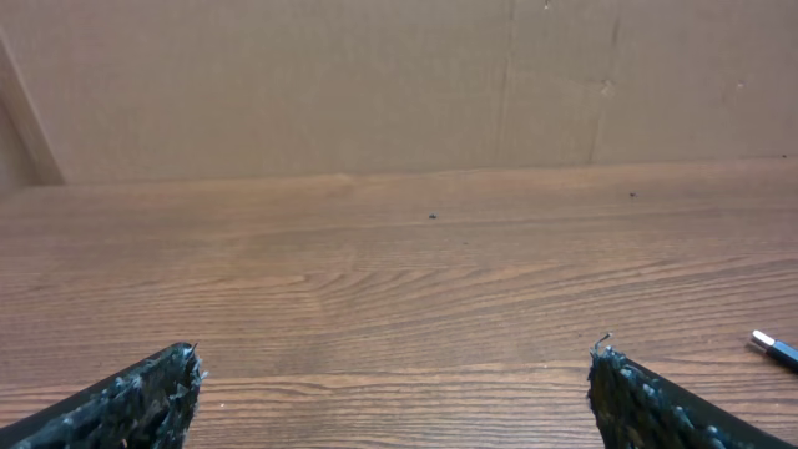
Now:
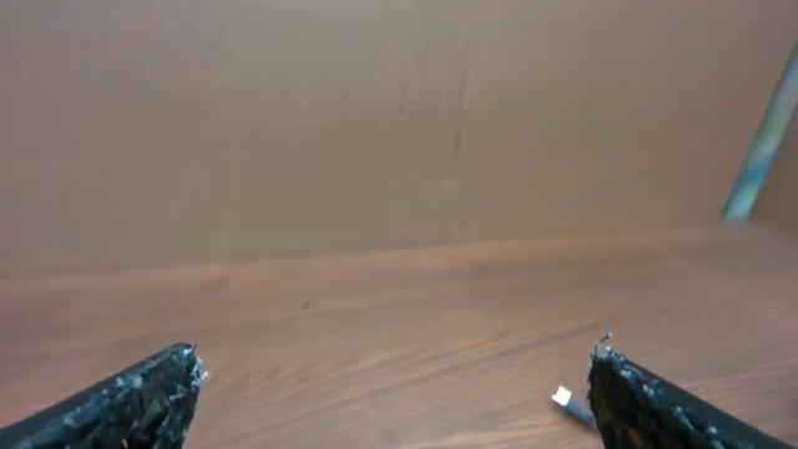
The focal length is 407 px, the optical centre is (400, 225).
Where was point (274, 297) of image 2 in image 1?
[399, 207]
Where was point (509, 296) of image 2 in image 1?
[674, 220]
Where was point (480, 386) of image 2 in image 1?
[642, 311]
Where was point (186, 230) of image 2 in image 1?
[313, 139]
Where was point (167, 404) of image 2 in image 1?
on the gripper
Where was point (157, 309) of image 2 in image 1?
[288, 212]
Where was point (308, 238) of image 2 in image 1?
[432, 152]
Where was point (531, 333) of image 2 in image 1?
[708, 261]
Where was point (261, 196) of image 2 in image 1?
[385, 103]
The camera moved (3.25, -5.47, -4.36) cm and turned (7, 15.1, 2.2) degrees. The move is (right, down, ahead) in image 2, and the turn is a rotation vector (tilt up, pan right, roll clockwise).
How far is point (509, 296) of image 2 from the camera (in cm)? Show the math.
Match in image 1: (674, 220)
Lens distortion: small
With the camera's turn undone = (674, 220) rotated by (-7, -15.1, -2.2) degrees = (540, 260)
Parallax in y = 260 - 296 = -36 px
Pixels from centre = 260 - 225 = 35 px
Depth = (focal length * move down - pixels from centre * move ahead) / parallax = (407 * (-5.47) - 35 * (-4.36)) / (-36) = (-2226.29 - (-152.6)) / (-36) = -2073.69 / (-36) = 57.6 cm
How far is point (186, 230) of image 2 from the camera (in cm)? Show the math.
Match in image 1: (313, 139)
Lens distortion: small
With the camera's turn undone = (313, 139) rotated by (-7, -15.1, -2.2) degrees = (191, 190)
Parallax in y = 190 - 230 = -40 px
Pixels from centre = 190 - 225 = -35 px
Depth = (focal length * move down - pixels from centre * move ahead) / parallax = (407 * (-5.47) - (-35) * (-4.36)) / (-40) = (-2226.29 - 152.6) / (-40) = -2378.89 / (-40) = 59.5 cm
